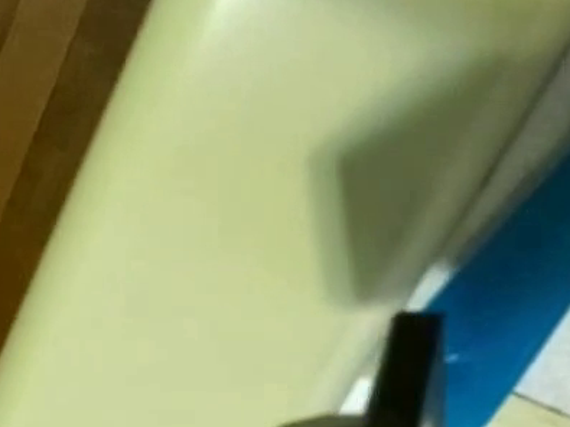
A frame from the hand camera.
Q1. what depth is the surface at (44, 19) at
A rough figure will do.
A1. Roughly 114 cm.

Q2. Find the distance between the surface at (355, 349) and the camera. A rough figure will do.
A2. Close to 18 cm.

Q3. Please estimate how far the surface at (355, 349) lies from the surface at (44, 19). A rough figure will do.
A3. Close to 101 cm.

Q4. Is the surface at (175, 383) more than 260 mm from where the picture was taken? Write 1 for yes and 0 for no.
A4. 0

